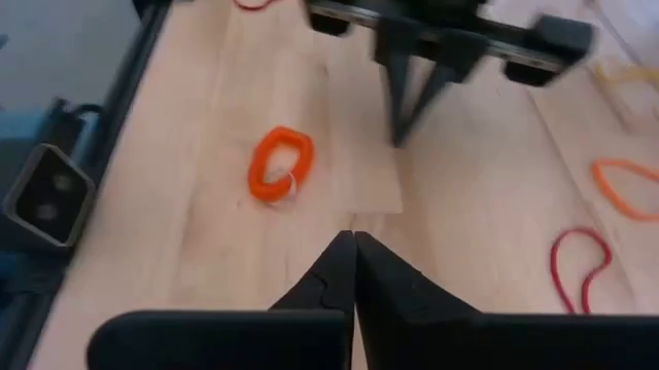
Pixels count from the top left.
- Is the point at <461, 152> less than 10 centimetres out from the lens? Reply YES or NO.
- NO
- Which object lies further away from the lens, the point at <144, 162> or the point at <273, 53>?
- the point at <273, 53>
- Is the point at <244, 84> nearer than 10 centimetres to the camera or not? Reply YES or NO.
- NO
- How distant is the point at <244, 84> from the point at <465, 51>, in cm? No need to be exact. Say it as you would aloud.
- seventeen centimetres
